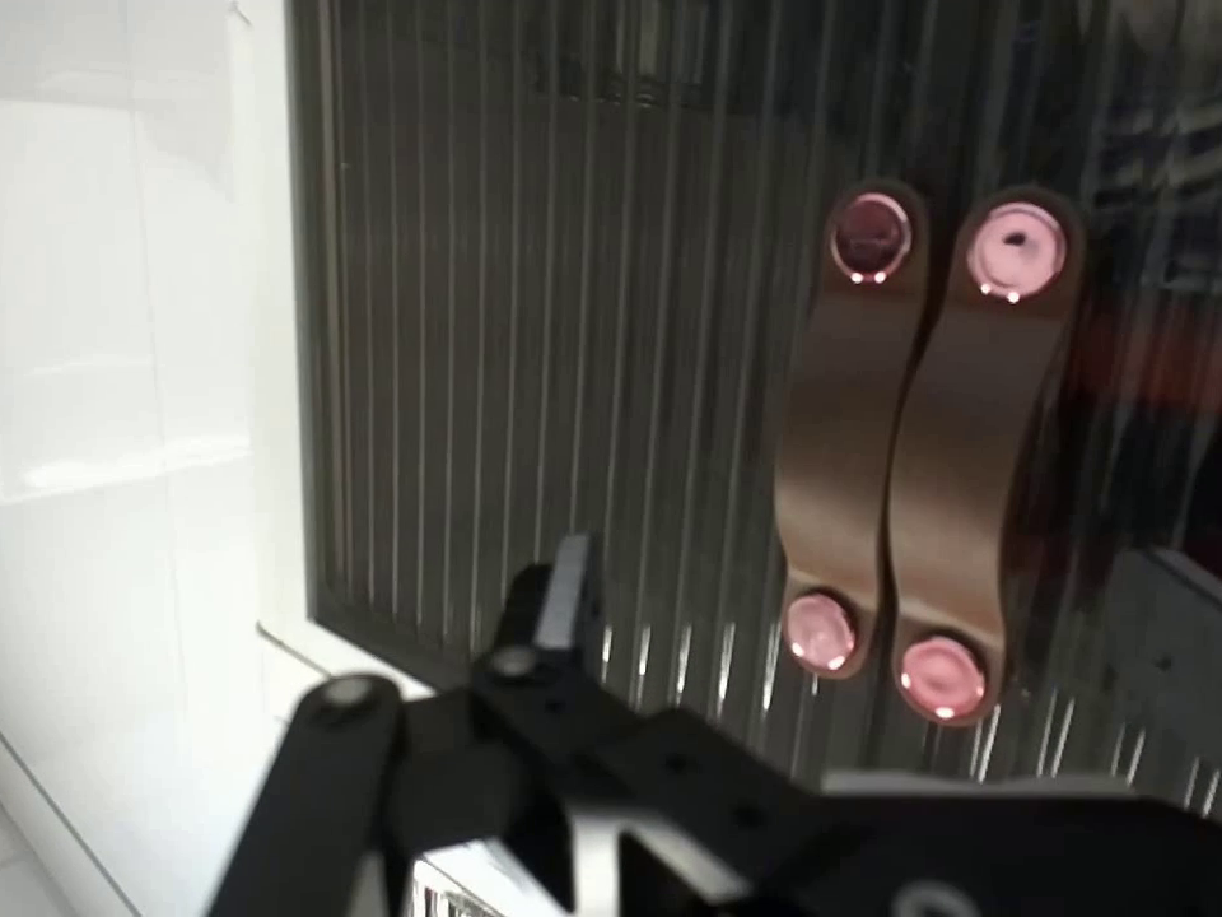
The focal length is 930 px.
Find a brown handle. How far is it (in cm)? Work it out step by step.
Location: (1013, 291)
Opposite edges: (924, 715), (1021, 189)
Size in pixels = sqrt((1021 - 924)**2 + (715 - 189)**2) = 535 px
True size ~ 9.5 cm
Depth = focal length * true size / size in pixels = 930 * 9.5 / 535 = 16.5 cm
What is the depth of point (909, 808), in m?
0.092
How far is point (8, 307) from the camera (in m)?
1.557
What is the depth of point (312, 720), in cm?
10.2
